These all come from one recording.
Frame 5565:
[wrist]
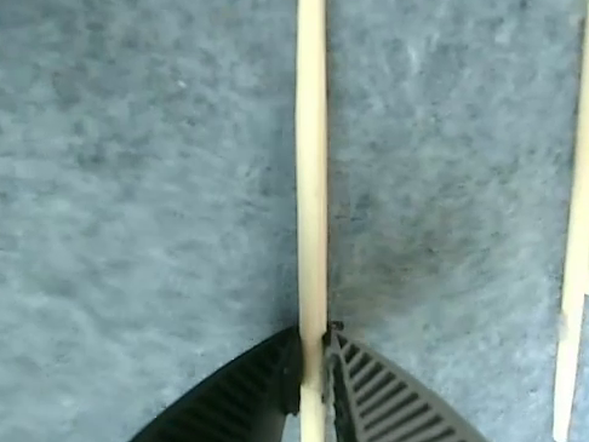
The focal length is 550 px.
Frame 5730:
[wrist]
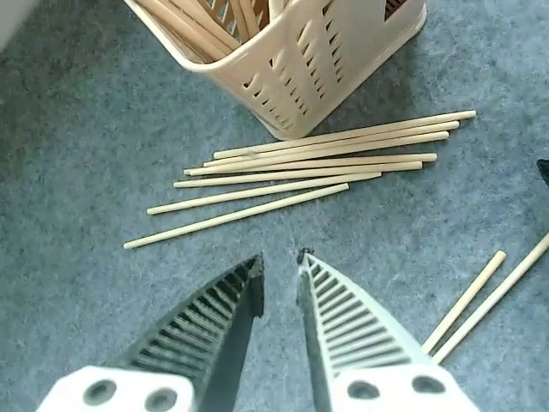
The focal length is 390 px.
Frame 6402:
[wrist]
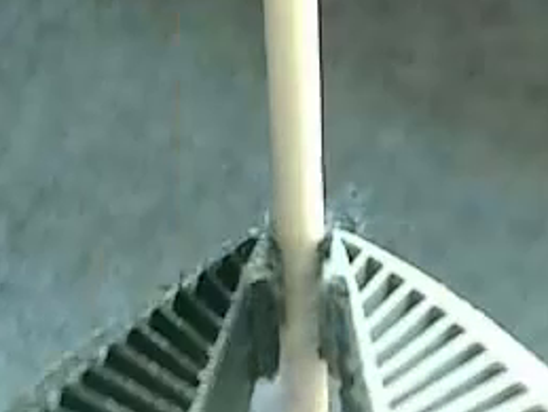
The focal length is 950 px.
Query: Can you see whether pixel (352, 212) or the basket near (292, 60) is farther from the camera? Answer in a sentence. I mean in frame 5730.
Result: Of pixel (352, 212) and the basket near (292, 60), the camera is farther from pixel (352, 212).
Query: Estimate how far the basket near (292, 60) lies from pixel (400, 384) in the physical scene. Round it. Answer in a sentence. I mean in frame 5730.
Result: The distance of pixel (400, 384) from the basket near (292, 60) is about 15 cm.
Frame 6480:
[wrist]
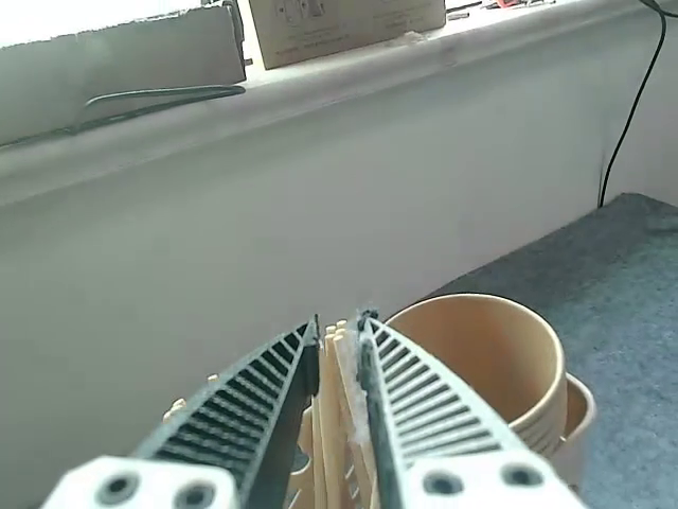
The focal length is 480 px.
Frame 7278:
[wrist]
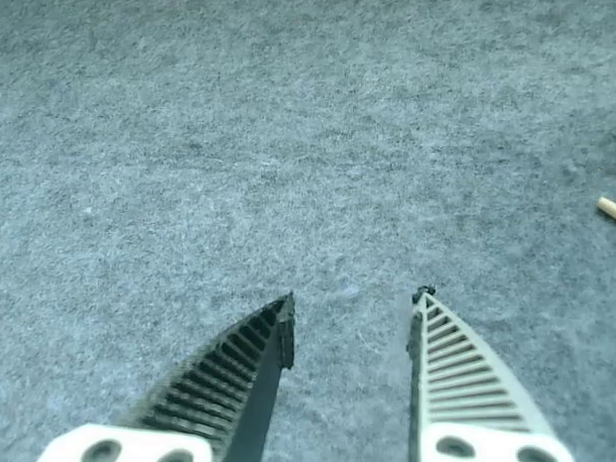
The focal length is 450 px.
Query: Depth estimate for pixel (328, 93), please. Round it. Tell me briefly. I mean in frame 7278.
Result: The depth of pixel (328, 93) is 22 cm.
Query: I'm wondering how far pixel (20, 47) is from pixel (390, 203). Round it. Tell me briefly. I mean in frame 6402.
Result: The distance of pixel (390, 203) from pixel (20, 47) is about 15 cm.
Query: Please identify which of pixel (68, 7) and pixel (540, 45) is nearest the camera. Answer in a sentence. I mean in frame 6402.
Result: Looking at pixel (68, 7) and pixel (540, 45), the camera sits closer to pixel (68, 7).
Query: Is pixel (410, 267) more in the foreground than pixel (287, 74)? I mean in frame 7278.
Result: yes
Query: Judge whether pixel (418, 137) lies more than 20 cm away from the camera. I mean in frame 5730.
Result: yes
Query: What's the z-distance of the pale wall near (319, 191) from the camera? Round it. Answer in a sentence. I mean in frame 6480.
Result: The distance from the camera to the pale wall near (319, 191) is 43 cm.
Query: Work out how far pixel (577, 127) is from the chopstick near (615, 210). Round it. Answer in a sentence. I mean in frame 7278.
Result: The chopstick near (615, 210) lies at a distance from pixel (577, 127) of about 4 cm.
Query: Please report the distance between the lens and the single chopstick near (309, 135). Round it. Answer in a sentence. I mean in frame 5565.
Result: The estimated depth of the single chopstick near (309, 135) from the camera is 10 cm.
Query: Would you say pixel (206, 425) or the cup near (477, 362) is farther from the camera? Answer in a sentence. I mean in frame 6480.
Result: Of pixel (206, 425) and the cup near (477, 362), the one sitting further away is the cup near (477, 362).
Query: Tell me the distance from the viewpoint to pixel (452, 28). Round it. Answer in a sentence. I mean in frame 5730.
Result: From where the picture was taken, pixel (452, 28) is about 28 cm away.
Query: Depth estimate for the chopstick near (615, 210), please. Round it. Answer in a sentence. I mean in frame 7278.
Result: From the lens, the chopstick near (615, 210) is about 16 cm away.
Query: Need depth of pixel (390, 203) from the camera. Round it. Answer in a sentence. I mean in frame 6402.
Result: By my estimate, pixel (390, 203) is 36 cm from the camera.
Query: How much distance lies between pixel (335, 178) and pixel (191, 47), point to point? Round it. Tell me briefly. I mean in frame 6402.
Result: The estimated distance from pixel (191, 47) to pixel (335, 178) is 7 cm.
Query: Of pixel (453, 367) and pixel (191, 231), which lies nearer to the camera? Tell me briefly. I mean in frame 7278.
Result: Depth-wise, of pixel (453, 367) and pixel (191, 231), the nearer is pixel (453, 367).
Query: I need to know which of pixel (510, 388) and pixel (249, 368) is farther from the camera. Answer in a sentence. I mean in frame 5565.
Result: Comparing pixel (249, 368) and pixel (510, 388), the more distant object is pixel (510, 388).
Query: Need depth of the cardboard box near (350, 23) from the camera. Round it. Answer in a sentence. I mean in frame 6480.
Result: The cardboard box near (350, 23) is at a depth of 41 cm.
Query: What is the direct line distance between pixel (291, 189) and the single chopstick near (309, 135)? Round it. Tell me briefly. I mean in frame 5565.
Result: Pixel (291, 189) and the single chopstick near (309, 135) are 1 cm apart.
